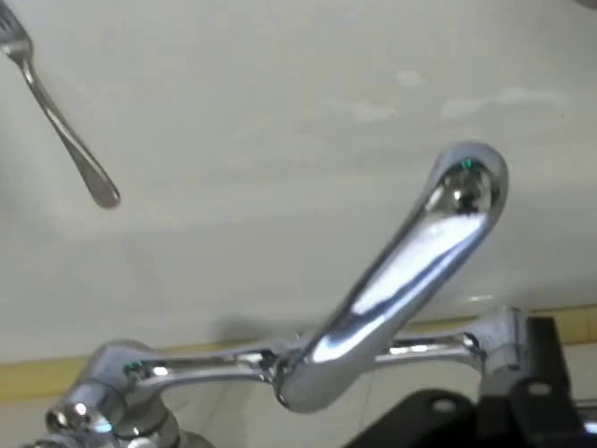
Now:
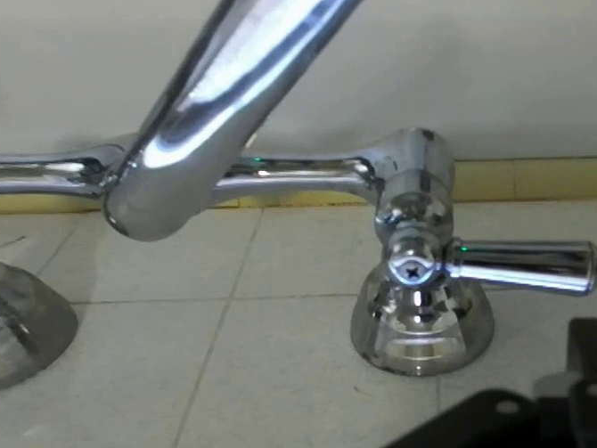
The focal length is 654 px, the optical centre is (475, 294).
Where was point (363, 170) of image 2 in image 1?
[469, 344]
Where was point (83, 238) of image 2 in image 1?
[233, 399]
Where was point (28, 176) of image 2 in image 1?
[218, 366]
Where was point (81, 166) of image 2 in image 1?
[260, 357]
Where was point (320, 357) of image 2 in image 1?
out of view
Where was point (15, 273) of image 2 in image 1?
[194, 439]
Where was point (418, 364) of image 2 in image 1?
out of view
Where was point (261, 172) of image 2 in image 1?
[389, 350]
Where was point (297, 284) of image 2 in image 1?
hidden
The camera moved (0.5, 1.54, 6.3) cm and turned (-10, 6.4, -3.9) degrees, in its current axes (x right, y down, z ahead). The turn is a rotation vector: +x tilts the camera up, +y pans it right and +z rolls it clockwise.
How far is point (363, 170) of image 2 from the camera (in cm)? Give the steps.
In image 1: (469, 344)
Lens distortion: small
Corrected for the turn = (469, 344) rotated by (10, -6.4, 3.9) degrees = (396, 226)
Shift in y = 226 − 170 = 56 px
Pixels from centre = 226 − 294 = -68 px
Depth = (focal length × move down − pixels from centre × move ahead) / shift = (654 × 1.54 − (-68) × 6.3) / 56 = (1007.16 − (-428.4)) / 56 = 1435.56 / 56 = 25.6 cm
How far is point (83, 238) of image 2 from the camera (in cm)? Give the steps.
In image 1: (233, 399)
Lens distortion: small
Corrected for the turn = (233, 399) rotated by (10, -6.4, 3.9) degrees = (146, 266)
Shift in x = 146 − 83 = 63 px
Pixels from centre = 146 − 475 = -329 px
Depth = (focal length × move right − pixels from centre × move ahead) / shift = (654 × 0.5 − (-329) × 6.3) / 63 = (327 − (-2072.7)) / 63 = 2399.7 / 63 = 38.1 cm
